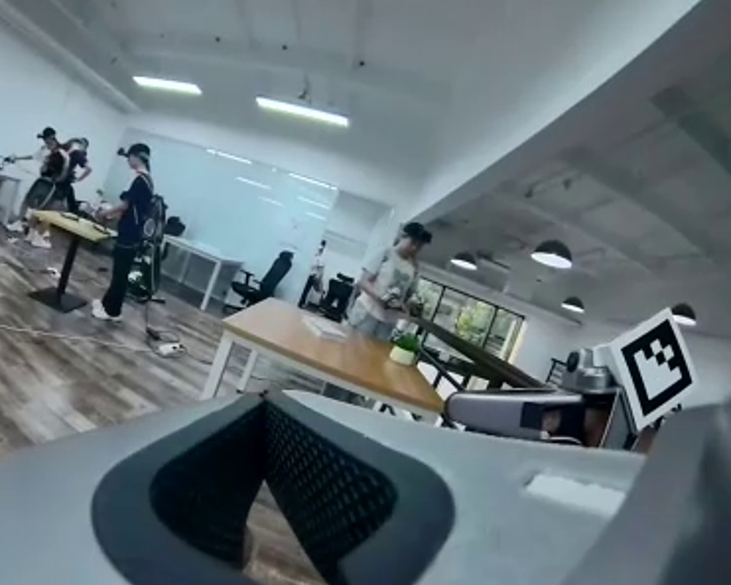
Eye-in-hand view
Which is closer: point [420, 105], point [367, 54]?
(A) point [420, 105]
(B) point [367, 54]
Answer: B
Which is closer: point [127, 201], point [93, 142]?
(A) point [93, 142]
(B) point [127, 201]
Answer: B
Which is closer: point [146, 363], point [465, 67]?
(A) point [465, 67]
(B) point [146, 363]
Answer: B
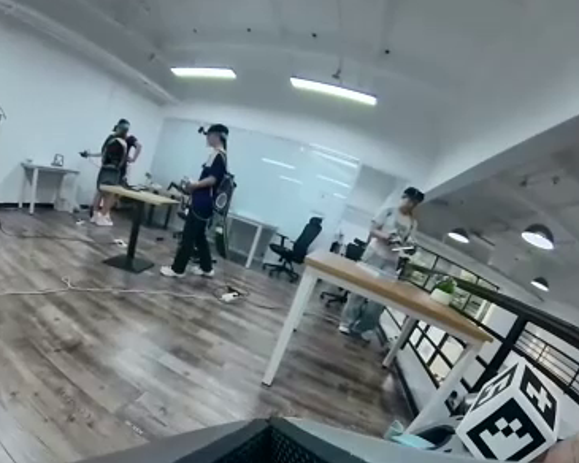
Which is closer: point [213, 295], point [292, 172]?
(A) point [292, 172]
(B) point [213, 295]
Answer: B
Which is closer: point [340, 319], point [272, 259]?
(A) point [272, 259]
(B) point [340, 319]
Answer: B
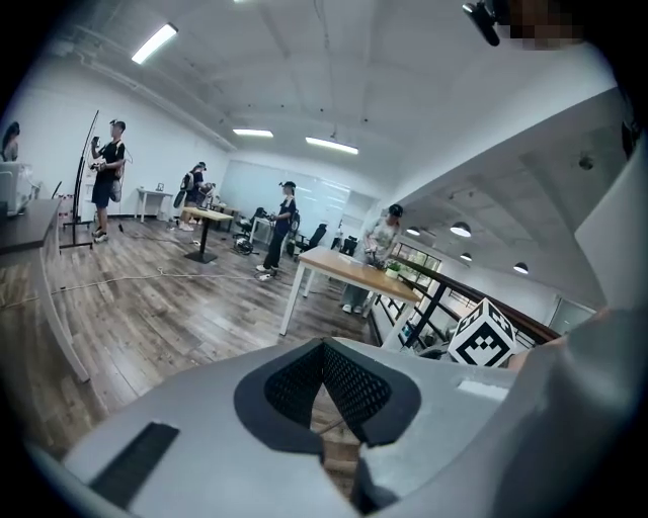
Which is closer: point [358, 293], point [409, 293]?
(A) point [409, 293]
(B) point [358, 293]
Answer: A
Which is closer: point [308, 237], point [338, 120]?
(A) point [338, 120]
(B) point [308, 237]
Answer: A
